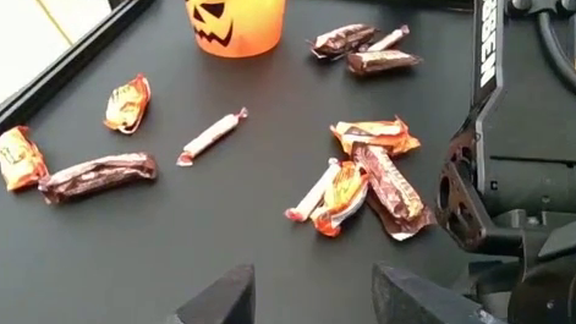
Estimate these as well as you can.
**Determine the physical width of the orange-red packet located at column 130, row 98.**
around 1.5 inches

